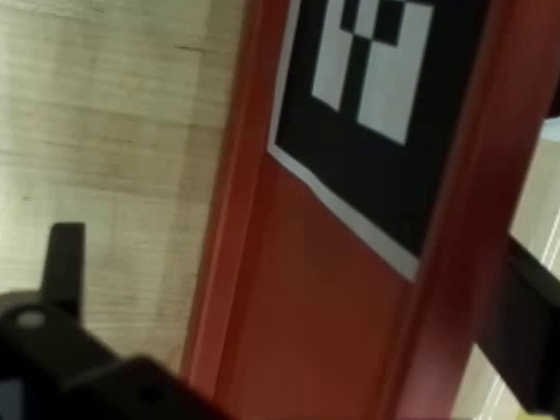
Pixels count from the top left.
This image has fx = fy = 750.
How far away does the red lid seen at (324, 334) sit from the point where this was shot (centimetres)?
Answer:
17.6 cm
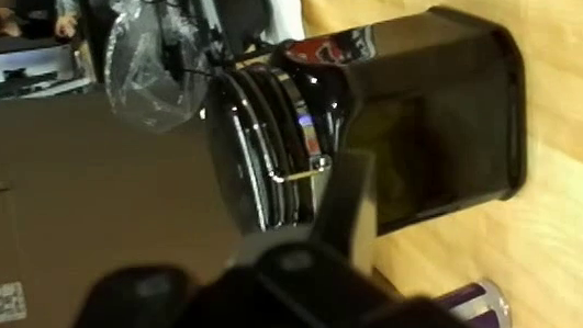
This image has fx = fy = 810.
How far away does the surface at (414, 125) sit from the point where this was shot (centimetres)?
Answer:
46.8 cm
